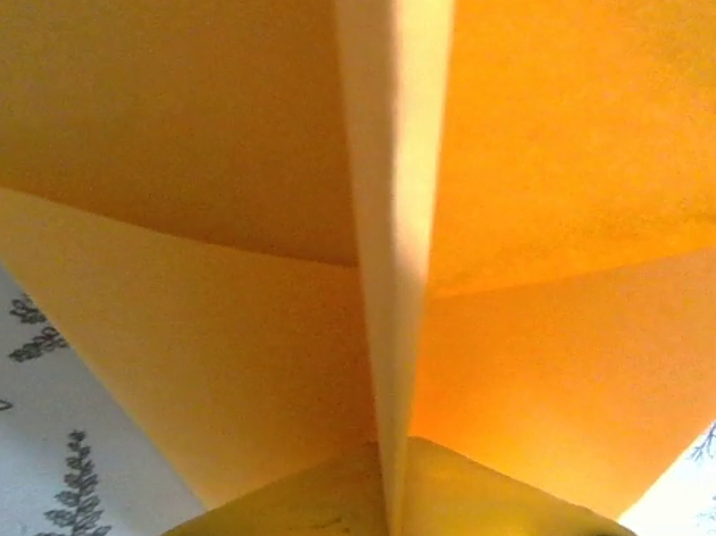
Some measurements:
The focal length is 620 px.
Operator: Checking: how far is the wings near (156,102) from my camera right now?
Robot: 71 millimetres
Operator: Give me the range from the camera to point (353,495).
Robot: 74 millimetres
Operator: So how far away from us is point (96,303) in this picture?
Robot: 76 millimetres
